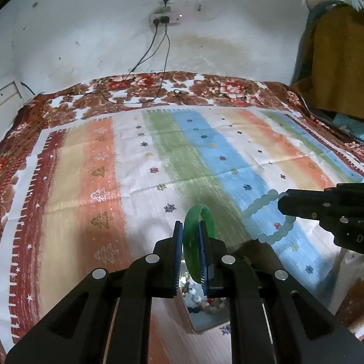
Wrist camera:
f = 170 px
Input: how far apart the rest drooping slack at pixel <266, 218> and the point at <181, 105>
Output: 23.8 inches
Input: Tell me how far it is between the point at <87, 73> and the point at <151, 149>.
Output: 32.1 inches
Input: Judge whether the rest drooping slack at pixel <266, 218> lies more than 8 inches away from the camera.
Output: Yes
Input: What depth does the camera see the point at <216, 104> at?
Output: 31.5 inches
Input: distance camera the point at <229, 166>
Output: 17.5 inches
